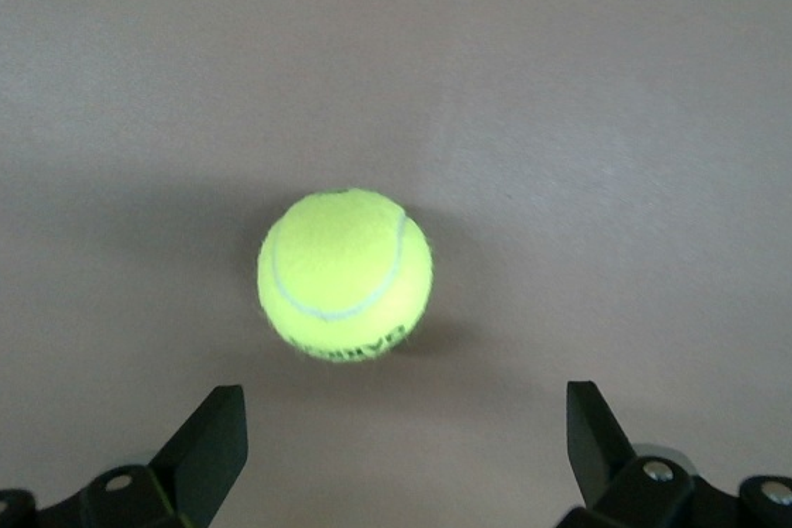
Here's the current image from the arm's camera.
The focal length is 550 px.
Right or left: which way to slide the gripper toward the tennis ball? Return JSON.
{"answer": "left"}

